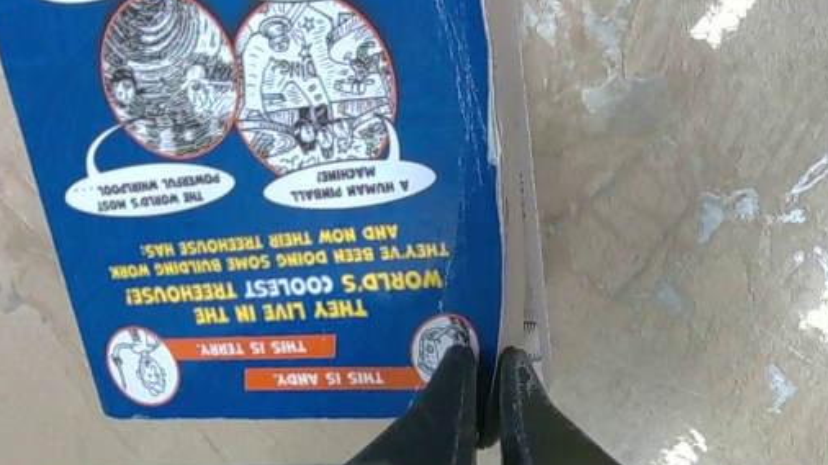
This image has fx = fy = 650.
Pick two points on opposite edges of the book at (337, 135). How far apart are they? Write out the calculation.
True size ≈ 12.4 cm
Opposite edges: (31, 165), (526, 118)
Size in pixels = √((526 − 31)² + (165 − 118)²) = 497 px
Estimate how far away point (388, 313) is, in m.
0.15
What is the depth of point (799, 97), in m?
0.14
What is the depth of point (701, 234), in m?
0.16
